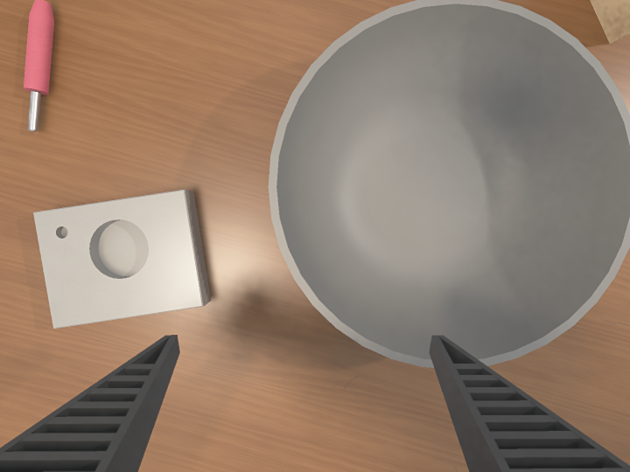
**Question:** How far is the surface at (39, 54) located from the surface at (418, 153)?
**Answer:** Approximately 0.174m

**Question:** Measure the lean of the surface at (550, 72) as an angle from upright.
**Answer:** Approximately 27°

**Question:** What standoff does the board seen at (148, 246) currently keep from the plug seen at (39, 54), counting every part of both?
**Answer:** Approximately 0.037m

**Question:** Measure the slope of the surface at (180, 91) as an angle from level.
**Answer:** Approximately 0°

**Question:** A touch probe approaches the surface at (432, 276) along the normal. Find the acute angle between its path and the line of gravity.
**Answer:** Approximately 36°

